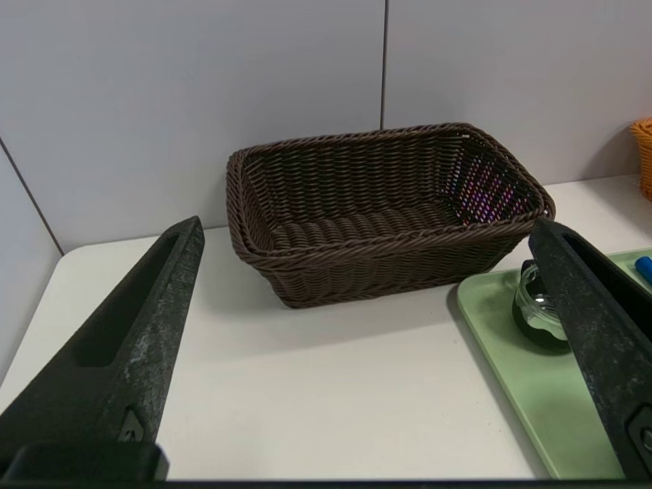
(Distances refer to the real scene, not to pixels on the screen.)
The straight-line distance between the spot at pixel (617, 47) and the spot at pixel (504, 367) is 39.9 centimeters.
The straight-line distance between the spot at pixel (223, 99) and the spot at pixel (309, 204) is 15.5 centimeters.
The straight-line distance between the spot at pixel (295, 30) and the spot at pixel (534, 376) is 38.7 centimeters.
